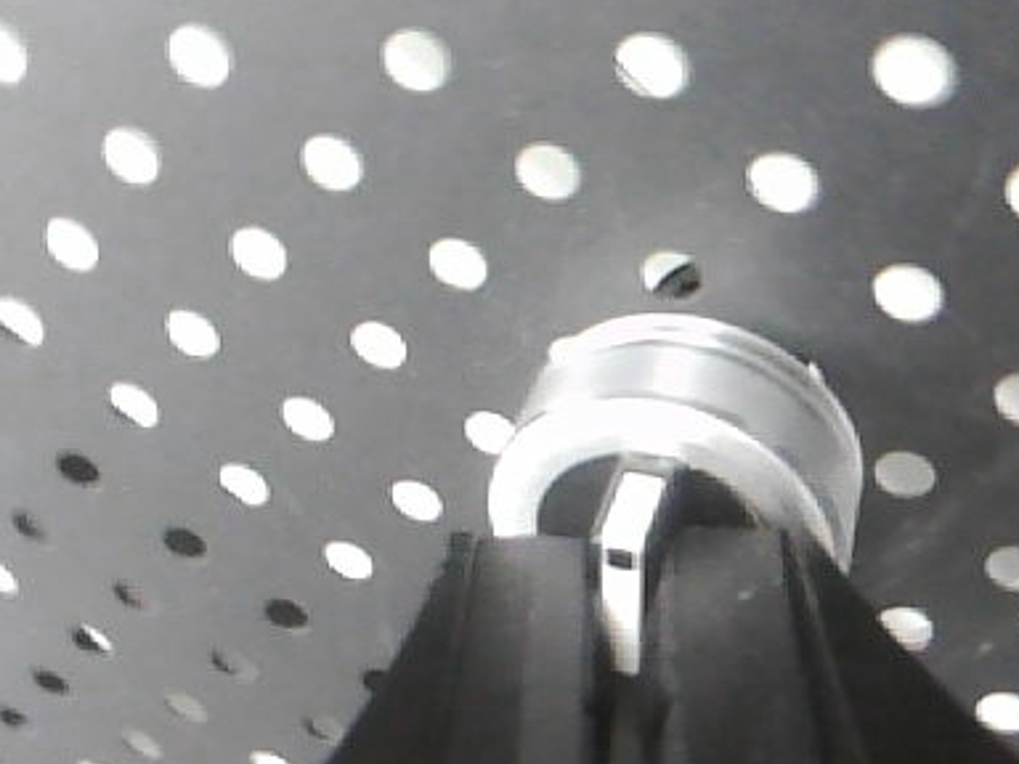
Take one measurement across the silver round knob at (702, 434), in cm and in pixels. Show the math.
True size ≈ 3.6 cm
Edges: (517, 416), (860, 451)
Size in pixels = √((860 - 517)² + (451 - 416)²) = 345 px
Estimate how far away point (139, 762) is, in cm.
21.3
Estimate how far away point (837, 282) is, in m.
0.132
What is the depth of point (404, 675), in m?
0.090
